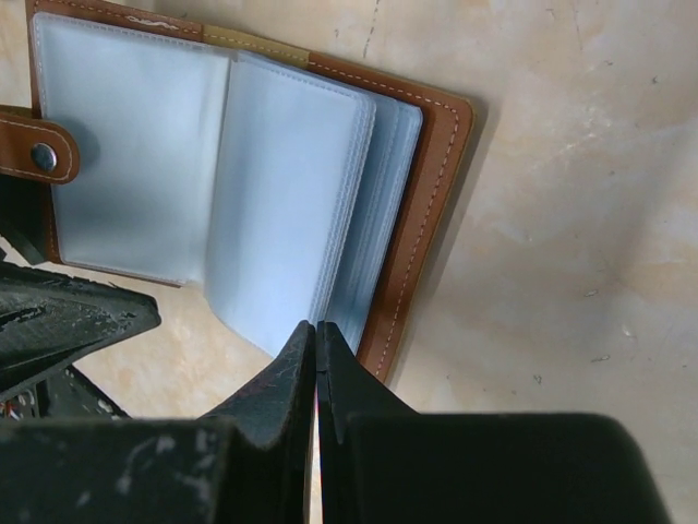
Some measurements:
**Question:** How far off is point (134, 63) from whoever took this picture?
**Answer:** 5.9 inches

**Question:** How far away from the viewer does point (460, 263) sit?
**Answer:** 5.4 inches

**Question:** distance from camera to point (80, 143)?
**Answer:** 6.5 inches

